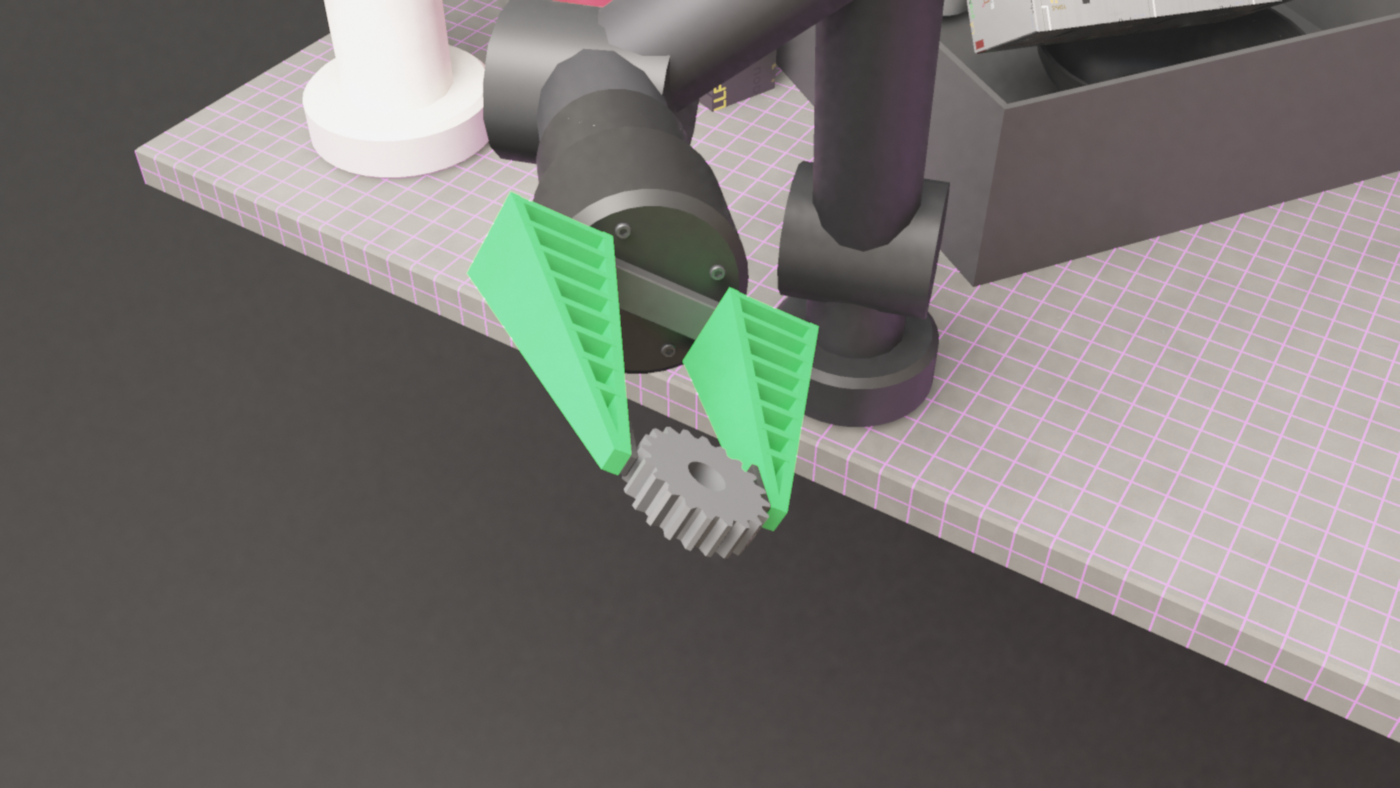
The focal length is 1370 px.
Q: in the picture how much farther away the surface at (295, 564) is than the surface at (1164, 19)
A: roughly 87.2 centimeters
Q: in the picture how much farther away the surface at (684, 642) is than the surface at (941, 117)
A: roughly 88.3 centimeters
Q: in the picture how much farther away the surface at (948, 467) is than the gear at (696, 493)
A: roughly 36.1 centimeters
Q: distance camera the surface at (719, 160)
A: roughly 89.9 centimeters
Q: In this picture, how far from the camera is the surface at (1183, 4)?
A: roughly 86.5 centimeters
Q: Please compute the straight-line distance between the surface at (948, 467) and the gear at (696, 493).
A: roughly 38.3 centimeters
